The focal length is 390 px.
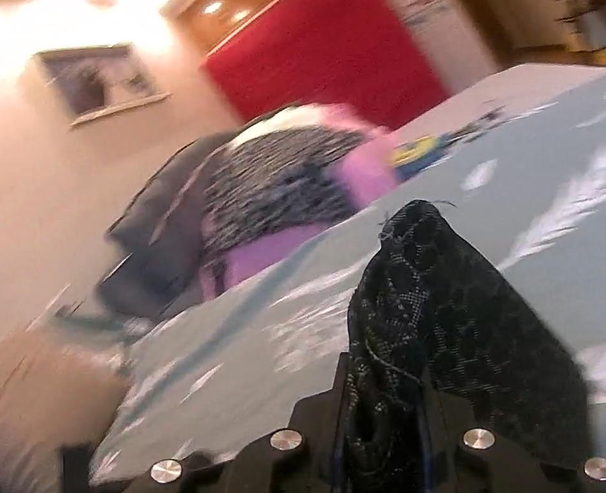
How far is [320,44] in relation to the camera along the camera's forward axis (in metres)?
3.121

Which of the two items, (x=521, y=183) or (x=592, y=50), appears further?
(x=592, y=50)

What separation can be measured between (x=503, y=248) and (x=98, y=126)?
2204mm

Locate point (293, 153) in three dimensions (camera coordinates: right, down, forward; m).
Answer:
(-0.040, -0.315, 1.318)

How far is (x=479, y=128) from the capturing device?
1242 millimetres

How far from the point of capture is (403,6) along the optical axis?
10.458 feet

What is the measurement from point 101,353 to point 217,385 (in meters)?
0.617

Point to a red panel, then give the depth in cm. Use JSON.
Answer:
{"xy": [318, 35], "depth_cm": 309.6}

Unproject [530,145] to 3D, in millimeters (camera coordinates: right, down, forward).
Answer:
(378, -179, 569)

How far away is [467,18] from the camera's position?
3.095 m

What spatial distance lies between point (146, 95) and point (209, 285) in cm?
173.1

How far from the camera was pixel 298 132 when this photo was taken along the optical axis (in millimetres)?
1569

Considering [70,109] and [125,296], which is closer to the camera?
[125,296]

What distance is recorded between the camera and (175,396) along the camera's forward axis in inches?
28.34

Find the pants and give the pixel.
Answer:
[434,309]

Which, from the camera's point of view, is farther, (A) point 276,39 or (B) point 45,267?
(A) point 276,39

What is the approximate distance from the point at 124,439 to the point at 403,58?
10.820ft

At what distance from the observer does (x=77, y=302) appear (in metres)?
1.372

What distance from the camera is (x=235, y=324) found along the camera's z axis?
2.652ft
